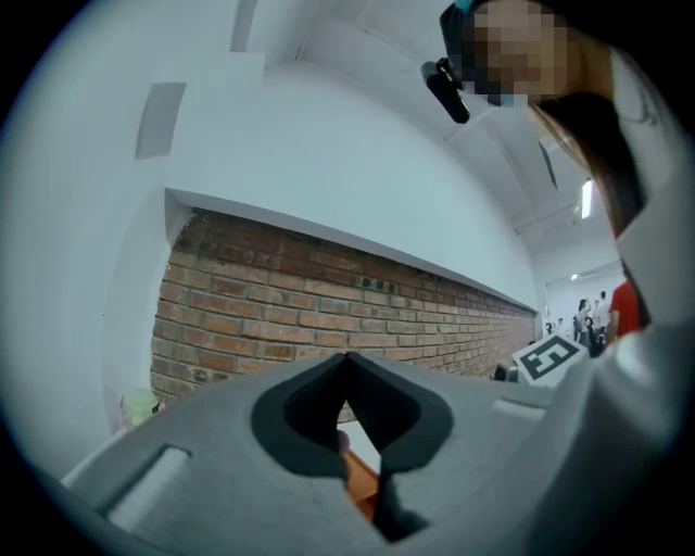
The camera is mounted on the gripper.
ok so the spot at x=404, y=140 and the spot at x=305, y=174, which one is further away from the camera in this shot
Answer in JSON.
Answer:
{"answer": "spot at x=404, y=140"}
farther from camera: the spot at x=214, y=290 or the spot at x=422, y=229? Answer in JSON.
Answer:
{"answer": "spot at x=422, y=229"}
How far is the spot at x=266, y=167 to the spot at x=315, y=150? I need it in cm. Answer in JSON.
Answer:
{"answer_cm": 22.0}
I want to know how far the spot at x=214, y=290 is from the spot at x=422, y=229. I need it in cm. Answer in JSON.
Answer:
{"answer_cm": 85.6}
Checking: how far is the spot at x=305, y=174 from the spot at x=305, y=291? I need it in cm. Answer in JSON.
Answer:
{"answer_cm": 40.6}
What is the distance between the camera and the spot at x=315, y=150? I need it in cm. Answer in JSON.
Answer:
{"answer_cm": 54.2}
